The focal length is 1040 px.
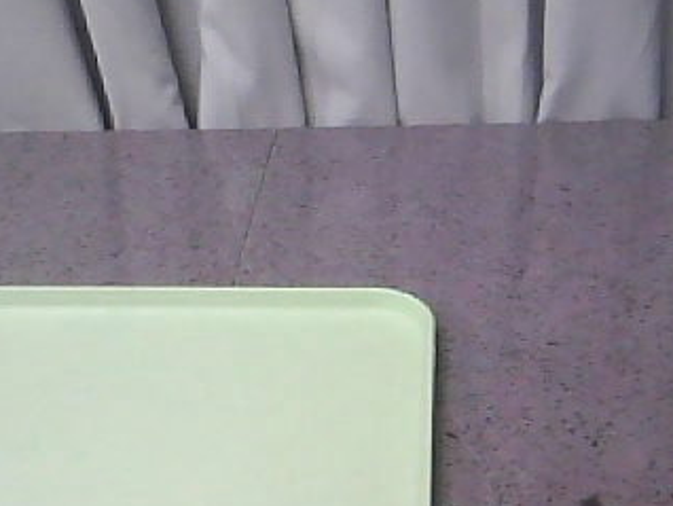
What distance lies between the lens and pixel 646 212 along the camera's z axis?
0.64m

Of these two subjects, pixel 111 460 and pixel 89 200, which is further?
pixel 89 200

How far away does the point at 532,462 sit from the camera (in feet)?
1.48

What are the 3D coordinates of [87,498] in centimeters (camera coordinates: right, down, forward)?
(-10.6, 10.5, 44.2)

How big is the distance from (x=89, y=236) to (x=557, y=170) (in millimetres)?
305

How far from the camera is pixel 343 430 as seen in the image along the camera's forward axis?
18.64 inches

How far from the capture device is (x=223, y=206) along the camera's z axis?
0.68 meters

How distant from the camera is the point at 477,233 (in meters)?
0.63

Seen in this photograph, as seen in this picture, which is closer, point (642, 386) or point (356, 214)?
point (642, 386)

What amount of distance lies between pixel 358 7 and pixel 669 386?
0.36 meters

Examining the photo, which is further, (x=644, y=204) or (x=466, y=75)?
(x=466, y=75)

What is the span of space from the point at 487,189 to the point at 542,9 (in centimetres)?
14.4

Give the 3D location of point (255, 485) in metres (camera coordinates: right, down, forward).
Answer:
(-0.035, 0.100, 0.445)

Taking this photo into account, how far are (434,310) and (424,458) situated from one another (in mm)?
128

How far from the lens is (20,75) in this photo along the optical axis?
779mm

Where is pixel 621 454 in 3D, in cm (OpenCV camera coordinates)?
(12.5, 8.8, 45.2)

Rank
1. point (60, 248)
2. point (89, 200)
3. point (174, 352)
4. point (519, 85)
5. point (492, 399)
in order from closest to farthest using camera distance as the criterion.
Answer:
1. point (492, 399)
2. point (174, 352)
3. point (60, 248)
4. point (89, 200)
5. point (519, 85)

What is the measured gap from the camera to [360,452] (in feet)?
1.51

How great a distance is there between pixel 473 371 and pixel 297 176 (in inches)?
9.65

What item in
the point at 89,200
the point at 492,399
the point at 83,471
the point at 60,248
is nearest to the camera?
the point at 83,471

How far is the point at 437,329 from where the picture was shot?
1.785 feet

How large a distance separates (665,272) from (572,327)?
79mm

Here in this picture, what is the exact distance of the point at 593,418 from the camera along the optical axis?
1.557ft
